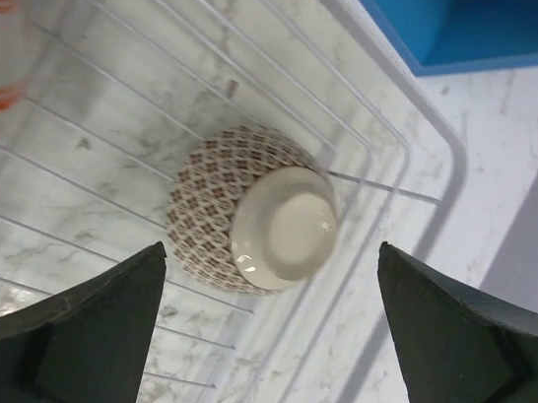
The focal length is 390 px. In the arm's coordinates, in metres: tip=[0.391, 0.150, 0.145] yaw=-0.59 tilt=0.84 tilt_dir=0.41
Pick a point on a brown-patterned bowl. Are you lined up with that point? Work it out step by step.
Brown-patterned bowl: at (219, 172)
Going straight down, the gripper lands at: (196, 214)
Error right in the image ≈ 0.012 m
Error up in the image ≈ 0.024 m
Image right, in the arm's axes = (cos(yaw), sin(yaw)) = (cos(-0.59), sin(-0.59)) = (0.831, -0.556)
Image up, in the arm's axes = (-sin(yaw), cos(yaw)) = (0.556, 0.831)
Move = error right · image right + error up · image up = 0.012 · (0.831, -0.556) + 0.024 · (0.556, 0.831) = (0.023, 0.013) m
New position = tip + move = (0.391, 0.150) + (0.023, 0.013) = (0.414, 0.163) m
Distance to move = √(0.023² + 0.013²) = 0.026 m
Lined up (within 0.02 m)? 0.026 ≥ 0.02, so no
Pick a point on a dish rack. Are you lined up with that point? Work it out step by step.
Dish rack: at (142, 72)
Going straight down, the gripper lands at: (196, 214)
Error right in the image ≈ -0.014 m
Error up in the image ≈ 0.082 m
Image right, in the arm's axes = (cos(yaw), sin(yaw)) = (cos(-0.59), sin(-0.59)) = (0.831, -0.556)
Image up, in the arm's axes = (-sin(yaw), cos(yaw)) = (0.556, 0.831)
Move = error right · image right + error up · image up = -0.014 · (0.831, -0.556) + 0.082 · (0.556, 0.831) = (0.034, 0.076) m
New position = tip + move = (0.391, 0.150) + (0.034, 0.076) = (0.425, 0.226) m
Distance to move = √(0.034² + 0.076²) = 0.083 m
Lined up (within 0.02 m)? 0.083 ≥ 0.02, so no
